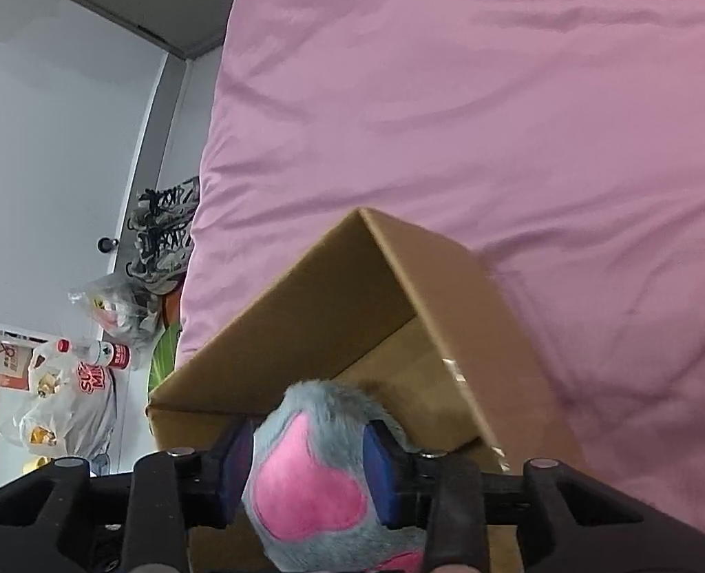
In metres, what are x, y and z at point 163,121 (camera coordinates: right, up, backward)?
(-0.557, 0.501, -1.412)

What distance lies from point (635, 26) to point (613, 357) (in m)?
0.173

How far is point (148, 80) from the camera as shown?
138.8 cm

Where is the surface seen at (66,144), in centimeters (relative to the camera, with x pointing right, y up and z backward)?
(-75.3, 38.7, -118.1)

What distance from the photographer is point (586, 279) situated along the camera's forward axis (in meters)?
0.218

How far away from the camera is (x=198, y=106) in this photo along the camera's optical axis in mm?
1371

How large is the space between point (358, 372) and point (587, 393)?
12.4 cm

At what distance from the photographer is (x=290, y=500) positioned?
18.9 centimetres

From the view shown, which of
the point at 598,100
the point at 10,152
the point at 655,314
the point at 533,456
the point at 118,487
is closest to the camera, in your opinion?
the point at 118,487

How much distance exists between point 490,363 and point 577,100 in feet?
0.519

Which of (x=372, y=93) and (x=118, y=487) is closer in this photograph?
(x=118, y=487)

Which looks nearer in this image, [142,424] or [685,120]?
[685,120]

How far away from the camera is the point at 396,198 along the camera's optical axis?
29.5 centimetres

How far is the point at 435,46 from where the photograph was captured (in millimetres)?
296

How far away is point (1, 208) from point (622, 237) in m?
1.295

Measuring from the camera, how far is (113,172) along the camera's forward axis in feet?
4.276

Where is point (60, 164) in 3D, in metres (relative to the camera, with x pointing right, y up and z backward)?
(-0.760, 0.329, -1.167)

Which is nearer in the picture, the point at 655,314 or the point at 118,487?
the point at 118,487

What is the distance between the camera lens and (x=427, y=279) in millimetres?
173

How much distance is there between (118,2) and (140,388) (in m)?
1.096

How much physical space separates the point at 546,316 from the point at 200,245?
27.7 centimetres

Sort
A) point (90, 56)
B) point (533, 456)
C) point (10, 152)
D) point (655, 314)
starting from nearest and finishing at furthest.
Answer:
point (533, 456)
point (655, 314)
point (10, 152)
point (90, 56)

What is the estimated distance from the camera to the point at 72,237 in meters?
1.204
